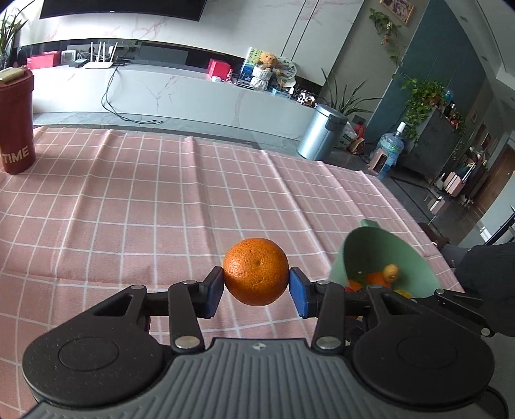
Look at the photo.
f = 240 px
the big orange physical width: 3.8 centimeters
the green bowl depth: 31.6 centimeters
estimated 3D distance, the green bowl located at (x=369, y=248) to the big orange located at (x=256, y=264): 24.3 centimeters
